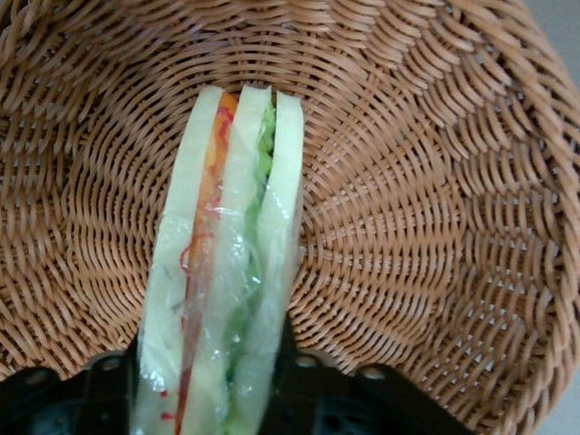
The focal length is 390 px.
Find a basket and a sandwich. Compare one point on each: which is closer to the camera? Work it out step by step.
Basket: at (419, 153), depth ≈ 18.8 cm
Sandwich: at (230, 256), depth ≈ 13.6 cm
Depths: 13.6 < 18.8
Closer: sandwich
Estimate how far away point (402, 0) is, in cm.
14.7
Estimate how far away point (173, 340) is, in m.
0.126
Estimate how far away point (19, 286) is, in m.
0.209
